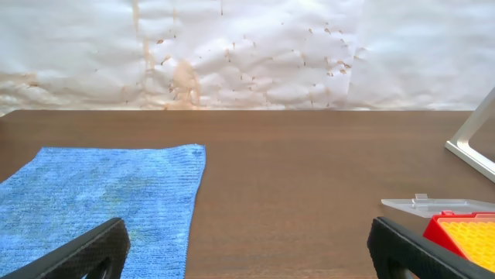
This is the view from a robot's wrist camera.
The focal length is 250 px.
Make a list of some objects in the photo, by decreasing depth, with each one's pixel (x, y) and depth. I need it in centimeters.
- silver metal stand: [459, 145], 45.0 cm
- blue towel: [62, 194], 35.1 cm
- red and yellow box: [471, 236], 23.1 cm

